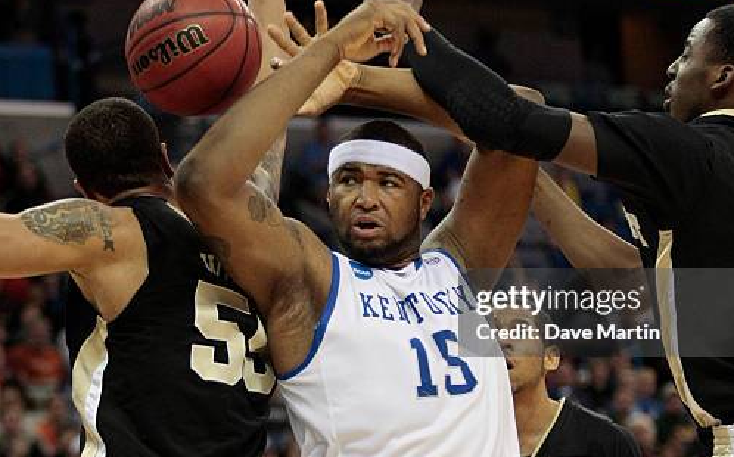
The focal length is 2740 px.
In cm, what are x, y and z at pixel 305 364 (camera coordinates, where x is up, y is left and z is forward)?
(-40, 18, 801)

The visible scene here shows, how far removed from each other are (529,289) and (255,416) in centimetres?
814

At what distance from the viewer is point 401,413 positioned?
7.97 m

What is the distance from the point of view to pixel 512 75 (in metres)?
33.5

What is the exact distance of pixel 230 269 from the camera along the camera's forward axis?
7837mm

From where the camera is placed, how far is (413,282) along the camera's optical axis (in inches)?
337

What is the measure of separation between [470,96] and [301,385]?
3.37 ft

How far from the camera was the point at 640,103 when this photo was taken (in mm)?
32801

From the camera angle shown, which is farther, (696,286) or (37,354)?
(37,354)

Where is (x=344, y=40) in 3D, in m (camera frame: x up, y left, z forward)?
(0.55, 0.07, 8.02)

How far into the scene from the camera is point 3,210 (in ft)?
82.0

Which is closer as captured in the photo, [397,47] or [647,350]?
[397,47]

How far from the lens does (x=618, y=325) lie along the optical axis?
1724cm

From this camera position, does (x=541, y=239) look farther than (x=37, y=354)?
Yes

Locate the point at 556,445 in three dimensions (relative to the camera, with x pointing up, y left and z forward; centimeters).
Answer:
(-88, -77, 1116)

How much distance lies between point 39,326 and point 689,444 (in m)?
5.37

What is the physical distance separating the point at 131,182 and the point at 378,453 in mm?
1070

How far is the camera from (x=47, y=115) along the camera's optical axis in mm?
28072

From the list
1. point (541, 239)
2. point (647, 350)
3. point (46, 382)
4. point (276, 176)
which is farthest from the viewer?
point (541, 239)

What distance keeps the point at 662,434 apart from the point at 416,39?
1478 cm

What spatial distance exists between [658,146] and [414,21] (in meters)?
0.95

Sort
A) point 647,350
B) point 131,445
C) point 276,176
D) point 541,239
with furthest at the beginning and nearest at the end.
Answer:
point 541,239 → point 647,350 → point 276,176 → point 131,445

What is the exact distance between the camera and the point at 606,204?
3096 cm
